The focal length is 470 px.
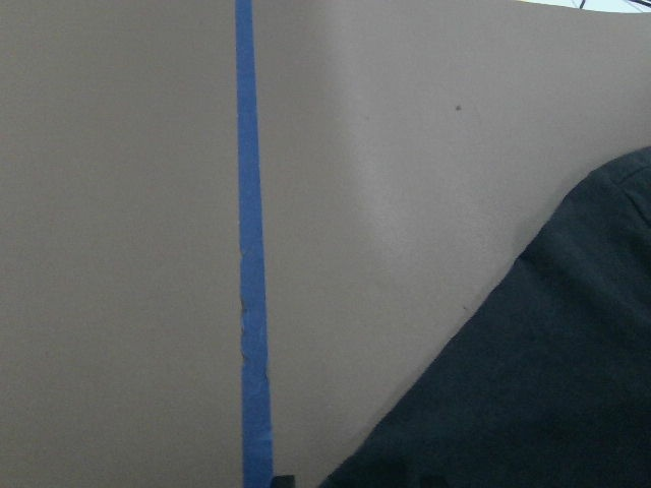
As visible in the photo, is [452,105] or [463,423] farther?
[452,105]

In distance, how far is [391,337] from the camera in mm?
192

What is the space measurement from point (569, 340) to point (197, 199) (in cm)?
17.1

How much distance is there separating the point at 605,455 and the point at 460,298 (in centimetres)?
7.9

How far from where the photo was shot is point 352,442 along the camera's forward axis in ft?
0.552

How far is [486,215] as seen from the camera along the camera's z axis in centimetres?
23.5

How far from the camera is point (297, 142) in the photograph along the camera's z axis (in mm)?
237

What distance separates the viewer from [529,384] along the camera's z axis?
0.188 metres

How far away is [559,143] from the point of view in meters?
0.273

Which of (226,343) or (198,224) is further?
(198,224)

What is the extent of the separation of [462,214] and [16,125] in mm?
211

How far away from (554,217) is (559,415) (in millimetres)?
99

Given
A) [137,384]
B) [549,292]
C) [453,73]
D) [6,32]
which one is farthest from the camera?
[453,73]

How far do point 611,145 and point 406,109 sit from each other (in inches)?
5.00

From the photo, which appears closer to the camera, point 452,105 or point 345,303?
point 345,303

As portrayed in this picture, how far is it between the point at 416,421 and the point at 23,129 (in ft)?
0.685

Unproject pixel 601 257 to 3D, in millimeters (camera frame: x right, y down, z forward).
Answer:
(132, 5, 227)

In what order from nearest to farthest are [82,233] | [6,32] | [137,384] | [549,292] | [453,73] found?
[137,384], [82,233], [549,292], [6,32], [453,73]

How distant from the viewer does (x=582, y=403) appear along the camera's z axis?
18.7 cm

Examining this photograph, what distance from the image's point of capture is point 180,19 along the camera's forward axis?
269 millimetres

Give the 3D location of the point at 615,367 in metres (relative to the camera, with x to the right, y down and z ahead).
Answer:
(0.121, 0.051, 0.197)

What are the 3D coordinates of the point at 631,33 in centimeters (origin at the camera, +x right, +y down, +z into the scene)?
(22.8, -16.0, 35.1)

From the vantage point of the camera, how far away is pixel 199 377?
6.70 inches
